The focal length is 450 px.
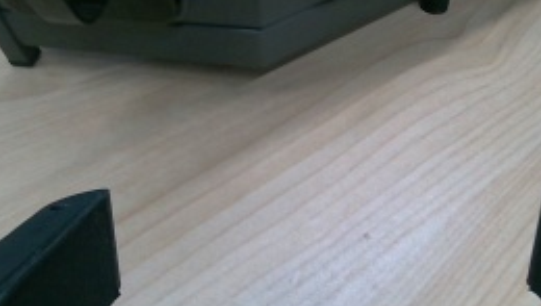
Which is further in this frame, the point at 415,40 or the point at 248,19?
the point at 415,40

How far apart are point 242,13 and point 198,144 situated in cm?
6.2

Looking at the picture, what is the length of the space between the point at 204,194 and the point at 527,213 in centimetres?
13.9

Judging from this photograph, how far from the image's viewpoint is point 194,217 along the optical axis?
189 millimetres

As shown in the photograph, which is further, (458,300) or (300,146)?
(300,146)

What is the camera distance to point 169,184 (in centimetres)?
19.9

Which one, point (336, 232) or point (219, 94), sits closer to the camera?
point (336, 232)

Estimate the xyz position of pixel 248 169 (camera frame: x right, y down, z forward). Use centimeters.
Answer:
(-1.0, 0.8, 20.3)

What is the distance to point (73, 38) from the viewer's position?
237 mm

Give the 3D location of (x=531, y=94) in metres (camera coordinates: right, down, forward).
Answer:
(0.134, -0.030, 0.232)

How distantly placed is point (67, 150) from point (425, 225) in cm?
16.3

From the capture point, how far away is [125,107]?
227mm

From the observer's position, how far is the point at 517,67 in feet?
0.797

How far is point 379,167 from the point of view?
0.205 m

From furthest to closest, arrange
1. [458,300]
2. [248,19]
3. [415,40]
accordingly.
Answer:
[415,40] > [248,19] > [458,300]

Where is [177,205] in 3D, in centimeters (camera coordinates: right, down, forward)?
(-3.9, 2.2, 19.2)

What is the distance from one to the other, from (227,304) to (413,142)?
0.114 m

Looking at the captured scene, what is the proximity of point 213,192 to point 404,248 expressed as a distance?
0.084m

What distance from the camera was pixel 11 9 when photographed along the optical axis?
21.8 cm

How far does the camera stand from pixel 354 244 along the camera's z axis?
7.15 inches

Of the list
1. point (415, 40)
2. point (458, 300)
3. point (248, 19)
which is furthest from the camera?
point (415, 40)

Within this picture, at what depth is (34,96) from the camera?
232 millimetres

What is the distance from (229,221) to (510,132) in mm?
142
